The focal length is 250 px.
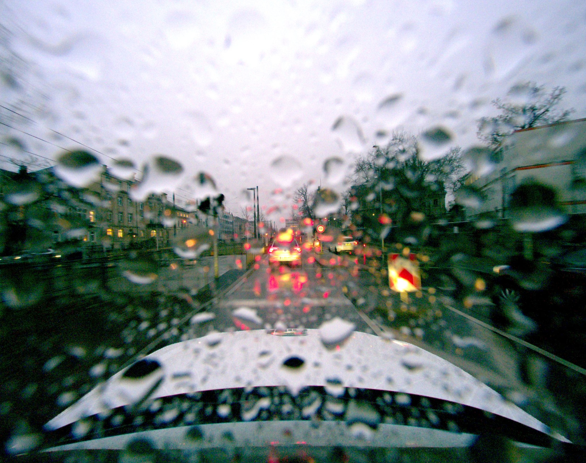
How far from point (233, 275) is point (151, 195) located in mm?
69878

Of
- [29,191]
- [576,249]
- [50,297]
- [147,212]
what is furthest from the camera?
[147,212]

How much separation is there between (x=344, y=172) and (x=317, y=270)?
14.1m

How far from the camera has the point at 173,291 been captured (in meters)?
6.57

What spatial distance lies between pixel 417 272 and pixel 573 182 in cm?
2158

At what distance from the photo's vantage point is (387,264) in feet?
17.5

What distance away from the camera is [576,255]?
361 centimetres

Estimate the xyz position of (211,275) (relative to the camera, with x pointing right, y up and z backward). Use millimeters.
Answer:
(-3182, -1679, -9460)

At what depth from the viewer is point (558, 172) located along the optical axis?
18.4 m

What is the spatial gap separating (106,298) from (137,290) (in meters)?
0.73

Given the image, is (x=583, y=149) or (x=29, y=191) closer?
(x=583, y=149)

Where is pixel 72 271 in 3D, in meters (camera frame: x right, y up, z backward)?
(-5.91, -1.04, -6.41)

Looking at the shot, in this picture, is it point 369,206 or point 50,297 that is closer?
point 369,206

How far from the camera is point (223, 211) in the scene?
8.93 m

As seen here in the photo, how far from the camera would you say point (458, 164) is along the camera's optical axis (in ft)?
16.3

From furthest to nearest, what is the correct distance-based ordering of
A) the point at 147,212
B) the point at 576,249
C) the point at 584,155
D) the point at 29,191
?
the point at 147,212 → the point at 29,191 → the point at 584,155 → the point at 576,249

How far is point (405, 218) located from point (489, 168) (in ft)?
41.4

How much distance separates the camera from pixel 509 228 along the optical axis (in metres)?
13.9

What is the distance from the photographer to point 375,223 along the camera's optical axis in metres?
5.47

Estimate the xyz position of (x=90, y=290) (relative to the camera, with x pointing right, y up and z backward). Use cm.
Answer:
(-547, -156, -648)

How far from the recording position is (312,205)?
19220 millimetres

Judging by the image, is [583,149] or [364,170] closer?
[364,170]

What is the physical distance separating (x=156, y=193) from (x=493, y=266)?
7828 centimetres
